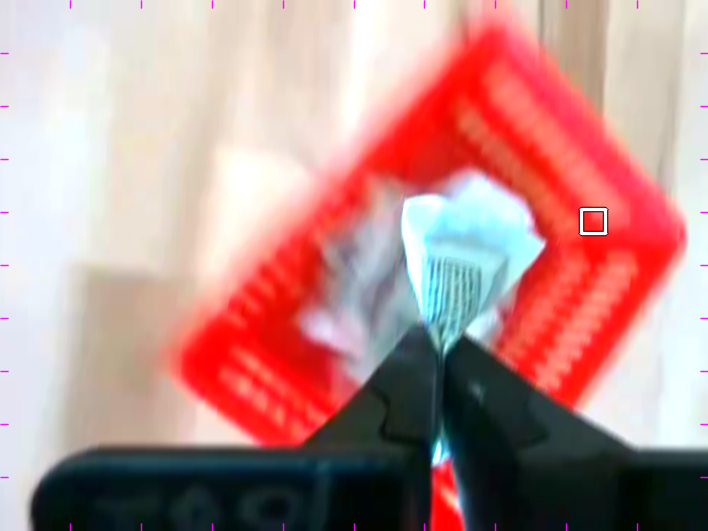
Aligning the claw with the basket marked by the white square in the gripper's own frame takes 72 mm right and 6 mm up.
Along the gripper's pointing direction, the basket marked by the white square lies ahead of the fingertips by 99 mm.
